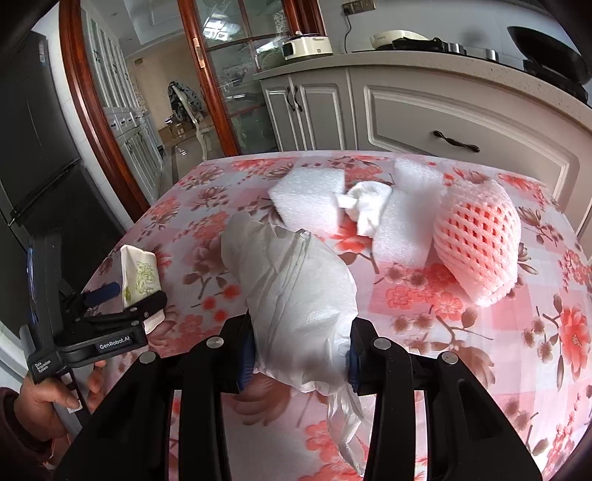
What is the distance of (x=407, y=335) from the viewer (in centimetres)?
14.9

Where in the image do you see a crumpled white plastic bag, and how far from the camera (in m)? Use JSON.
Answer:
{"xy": [296, 288], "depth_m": 0.086}

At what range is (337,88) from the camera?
64.0 cm

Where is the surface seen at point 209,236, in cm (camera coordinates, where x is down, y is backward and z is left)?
(-1.1, -29.0, 11.9)

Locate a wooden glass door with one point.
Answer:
[229, 92]

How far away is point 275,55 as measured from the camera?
118.8 cm

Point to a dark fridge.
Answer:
(33, 148)

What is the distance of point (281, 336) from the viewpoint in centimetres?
8.2

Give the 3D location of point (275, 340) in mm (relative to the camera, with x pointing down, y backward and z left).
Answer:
(38, -84, 9)

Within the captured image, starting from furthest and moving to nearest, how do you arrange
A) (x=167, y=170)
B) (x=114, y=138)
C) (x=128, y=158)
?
(x=167, y=170) > (x=128, y=158) > (x=114, y=138)

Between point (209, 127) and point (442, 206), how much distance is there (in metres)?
2.649

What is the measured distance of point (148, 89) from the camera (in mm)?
3351

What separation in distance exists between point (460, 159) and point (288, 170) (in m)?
0.409

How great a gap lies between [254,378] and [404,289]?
143 millimetres

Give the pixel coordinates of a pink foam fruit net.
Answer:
[477,236]

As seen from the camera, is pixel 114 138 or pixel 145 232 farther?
pixel 114 138

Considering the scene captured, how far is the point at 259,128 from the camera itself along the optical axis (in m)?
1.488

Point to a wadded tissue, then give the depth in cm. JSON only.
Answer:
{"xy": [366, 207], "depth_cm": 20.9}

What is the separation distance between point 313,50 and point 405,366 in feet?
4.592

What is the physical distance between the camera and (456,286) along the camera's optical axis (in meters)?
0.166

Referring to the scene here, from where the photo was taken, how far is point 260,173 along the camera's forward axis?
39.6cm

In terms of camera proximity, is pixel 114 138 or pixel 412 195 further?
pixel 114 138
